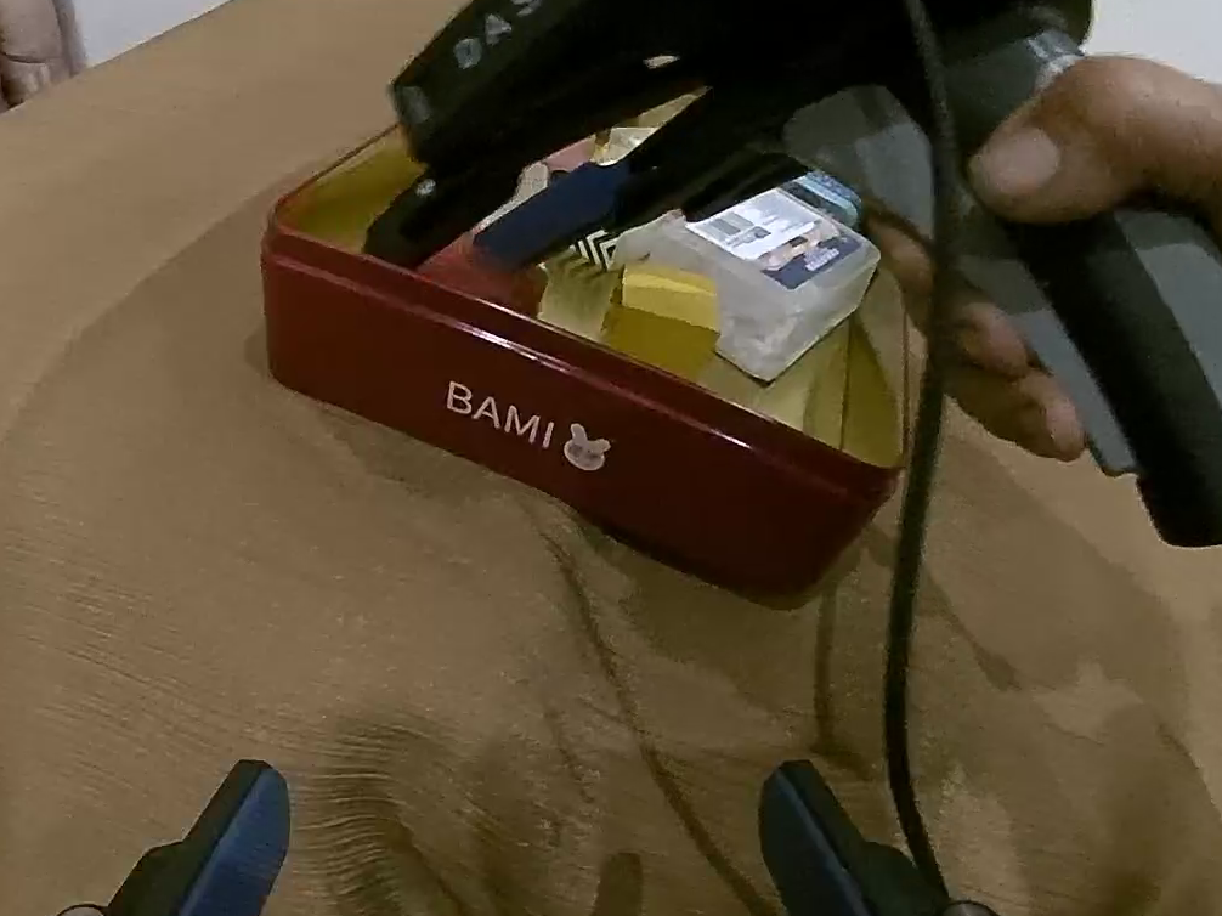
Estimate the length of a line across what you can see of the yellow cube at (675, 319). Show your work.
Real size ≈ 3.1 cm
Opposite edges: (617, 297), (717, 336)
Apparent size = √((717 − 617)² + (336 − 297)²) = 107 px
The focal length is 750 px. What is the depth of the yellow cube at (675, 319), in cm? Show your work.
Depth = focal length × real size ÷ apparent size = 750 × 3.1 ÷ 107 = 21.7 cm
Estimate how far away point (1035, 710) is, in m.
0.20
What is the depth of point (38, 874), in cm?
13.5
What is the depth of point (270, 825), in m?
0.10
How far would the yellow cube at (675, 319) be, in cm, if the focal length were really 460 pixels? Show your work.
Depth = focal length × real size ÷ apparent size = 460 × 3.1 ÷ 107 = 13.3 cm
